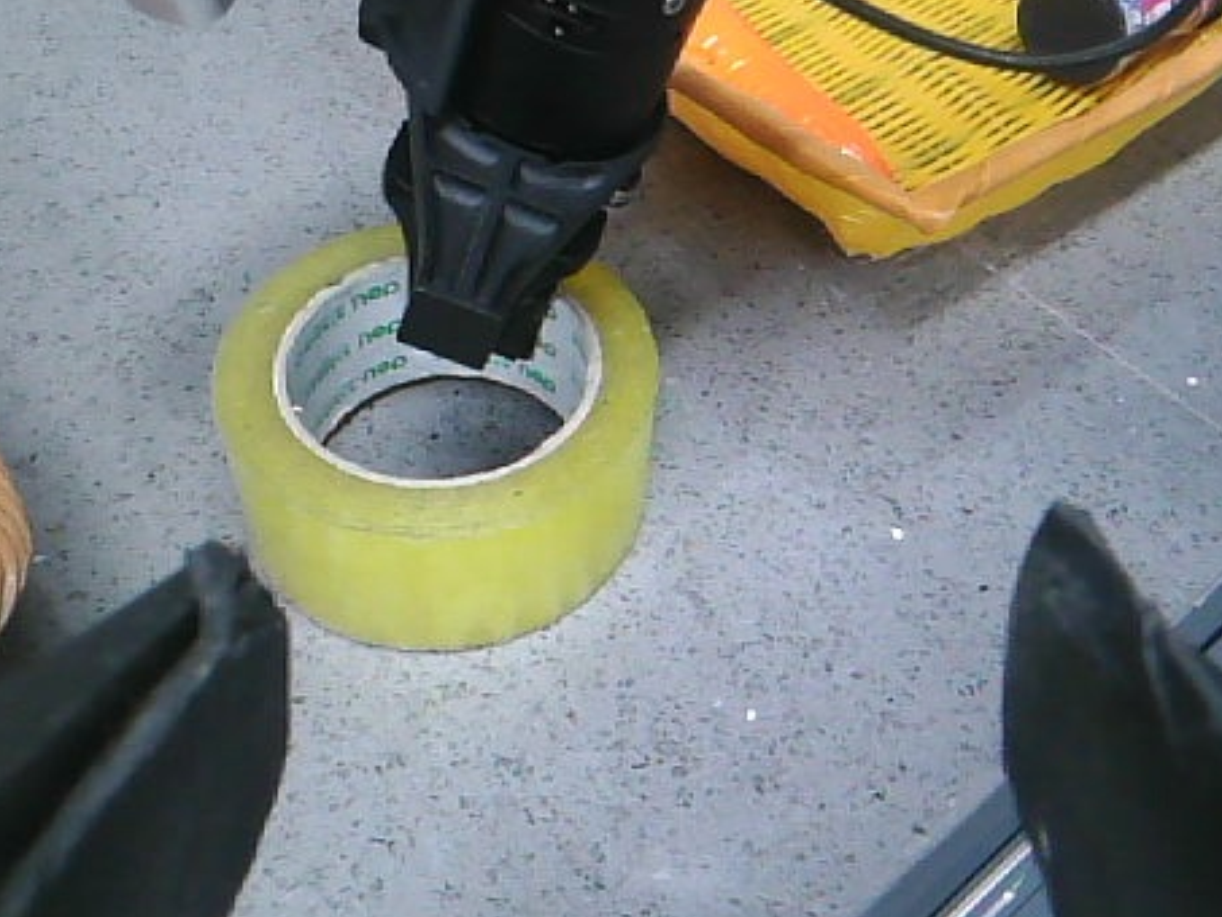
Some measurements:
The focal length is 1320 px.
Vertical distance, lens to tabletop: 0.30 metres
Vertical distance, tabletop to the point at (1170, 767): 0.22 metres
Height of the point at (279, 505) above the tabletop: 0.05 metres
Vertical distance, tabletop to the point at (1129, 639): 0.22 metres
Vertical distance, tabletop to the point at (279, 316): 0.05 metres
